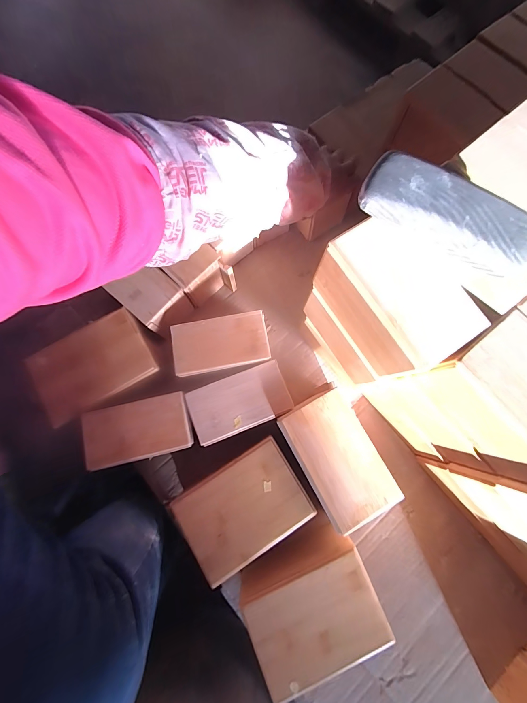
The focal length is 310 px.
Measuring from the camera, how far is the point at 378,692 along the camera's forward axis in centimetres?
49.0

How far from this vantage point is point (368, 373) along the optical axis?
1.270 ft

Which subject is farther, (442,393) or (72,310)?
(72,310)

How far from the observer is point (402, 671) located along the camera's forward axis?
0.495 m

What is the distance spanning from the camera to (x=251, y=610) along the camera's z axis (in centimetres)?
41.6

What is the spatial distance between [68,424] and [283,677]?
0.572m

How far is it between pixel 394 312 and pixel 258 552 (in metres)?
0.358

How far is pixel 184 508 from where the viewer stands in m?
0.439

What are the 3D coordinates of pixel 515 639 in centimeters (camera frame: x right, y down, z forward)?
(38.1, 43.1, 49.5)

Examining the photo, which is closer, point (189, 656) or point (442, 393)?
point (442, 393)

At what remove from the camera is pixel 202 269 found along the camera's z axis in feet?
1.638

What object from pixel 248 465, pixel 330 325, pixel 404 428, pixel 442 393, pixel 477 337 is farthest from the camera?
pixel 404 428

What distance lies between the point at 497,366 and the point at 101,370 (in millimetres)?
485

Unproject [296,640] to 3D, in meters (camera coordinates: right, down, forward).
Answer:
(0.041, 0.358, 0.413)

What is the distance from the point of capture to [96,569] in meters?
0.285

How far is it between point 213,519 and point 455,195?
1.516ft

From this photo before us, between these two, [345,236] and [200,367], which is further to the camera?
[200,367]

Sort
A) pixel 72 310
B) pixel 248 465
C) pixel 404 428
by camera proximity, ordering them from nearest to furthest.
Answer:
pixel 248 465 < pixel 404 428 < pixel 72 310

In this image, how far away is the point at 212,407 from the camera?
46.1 cm

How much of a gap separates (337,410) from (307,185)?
11.79 inches

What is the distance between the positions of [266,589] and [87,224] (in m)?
0.469

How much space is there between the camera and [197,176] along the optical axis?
0.749 ft

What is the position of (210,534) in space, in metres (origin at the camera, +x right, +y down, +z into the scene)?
(-0.070, 0.242, 0.435)
